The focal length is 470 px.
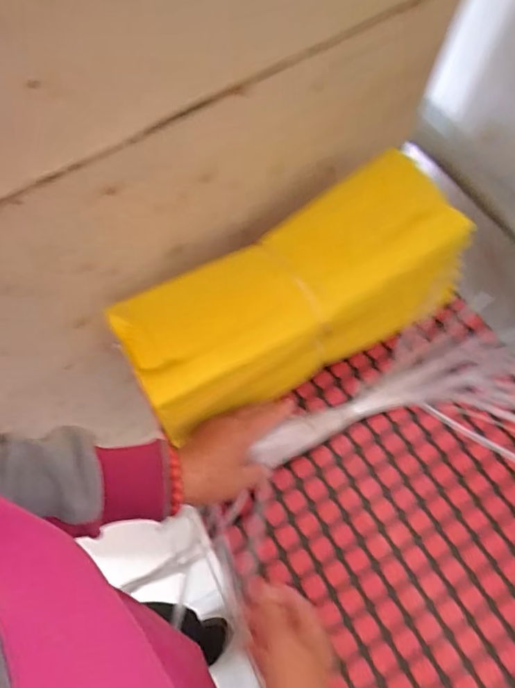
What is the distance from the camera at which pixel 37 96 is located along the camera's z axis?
0.922ft

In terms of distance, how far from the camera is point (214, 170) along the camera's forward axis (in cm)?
46.4

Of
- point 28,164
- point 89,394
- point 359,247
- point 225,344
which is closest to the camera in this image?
point 28,164

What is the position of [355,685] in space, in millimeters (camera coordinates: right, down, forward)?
(86, 302, 416)

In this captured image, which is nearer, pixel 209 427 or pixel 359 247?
pixel 209 427

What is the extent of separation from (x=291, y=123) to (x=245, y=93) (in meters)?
0.09

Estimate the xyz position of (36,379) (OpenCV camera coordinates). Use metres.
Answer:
(-0.259, 0.041, 0.552)

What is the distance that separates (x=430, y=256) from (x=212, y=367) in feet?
0.84

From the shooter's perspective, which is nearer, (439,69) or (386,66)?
(386,66)

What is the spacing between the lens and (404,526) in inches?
18.59

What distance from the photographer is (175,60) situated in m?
0.30

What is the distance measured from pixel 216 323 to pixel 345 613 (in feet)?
0.98

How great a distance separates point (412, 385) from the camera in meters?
0.53

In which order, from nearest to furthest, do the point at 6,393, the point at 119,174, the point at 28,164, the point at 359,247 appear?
1. the point at 28,164
2. the point at 119,174
3. the point at 359,247
4. the point at 6,393

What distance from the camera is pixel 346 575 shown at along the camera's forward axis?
454mm

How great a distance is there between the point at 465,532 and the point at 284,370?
24.0 centimetres

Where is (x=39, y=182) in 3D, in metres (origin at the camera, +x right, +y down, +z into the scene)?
(-0.160, -0.118, 0.345)

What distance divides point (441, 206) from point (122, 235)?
12.94 inches

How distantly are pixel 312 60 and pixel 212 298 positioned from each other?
23.6 cm

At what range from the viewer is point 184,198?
47.2 cm

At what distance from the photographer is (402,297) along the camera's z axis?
20.29 inches

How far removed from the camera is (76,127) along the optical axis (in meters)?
0.31

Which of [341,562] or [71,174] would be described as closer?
[71,174]
